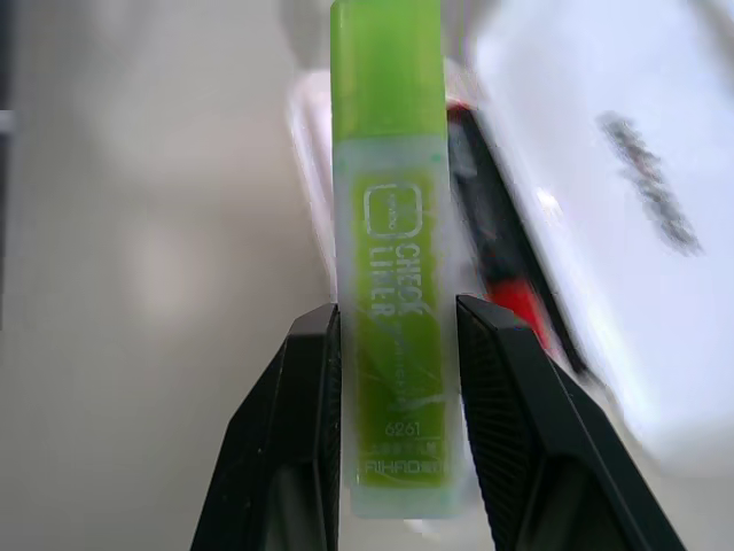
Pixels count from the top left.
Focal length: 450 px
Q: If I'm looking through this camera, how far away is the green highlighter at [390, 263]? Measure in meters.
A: approx. 0.088 m
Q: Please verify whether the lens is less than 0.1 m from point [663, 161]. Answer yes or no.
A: no
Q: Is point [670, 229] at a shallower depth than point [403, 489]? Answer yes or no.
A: no
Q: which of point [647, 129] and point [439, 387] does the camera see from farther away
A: point [647, 129]
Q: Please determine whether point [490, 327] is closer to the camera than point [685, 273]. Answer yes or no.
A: yes
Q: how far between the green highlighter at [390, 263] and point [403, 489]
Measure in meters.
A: approx. 0.045 m
